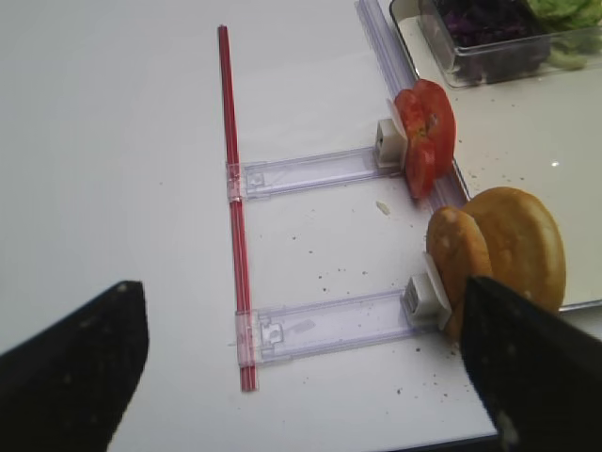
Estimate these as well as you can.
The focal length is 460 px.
> Which is farther away in this picture, the surface at <84, 279> or the surface at <26, 184>? Return JSON.
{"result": "surface at <26, 184>"}
> What is the distance between the camera and the surface at <1, 305> in centimetres? No need to be exact. Return JSON.
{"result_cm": 36}
> What's the distance from my viewpoint to the surface at <338, 314> in centimetres? No need to be exact. Return JSON.
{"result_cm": 34}
> If you measured straight from the surface at <26, 184> to the surface at <84, 279> with a ruler, what would you get in centimetres? No need to be exact. Return JSON.
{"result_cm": 12}
